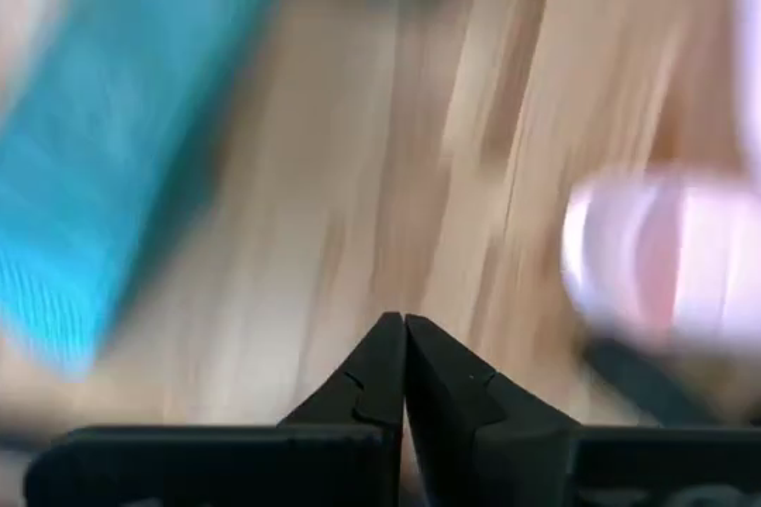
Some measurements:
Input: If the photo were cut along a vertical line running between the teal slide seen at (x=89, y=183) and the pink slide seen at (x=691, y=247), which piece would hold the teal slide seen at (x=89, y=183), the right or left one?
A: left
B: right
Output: A: left
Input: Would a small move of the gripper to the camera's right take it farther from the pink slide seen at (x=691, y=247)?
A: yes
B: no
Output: B: no
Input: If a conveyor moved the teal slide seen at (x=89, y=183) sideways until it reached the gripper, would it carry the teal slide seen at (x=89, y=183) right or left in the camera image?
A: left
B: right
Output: B: right
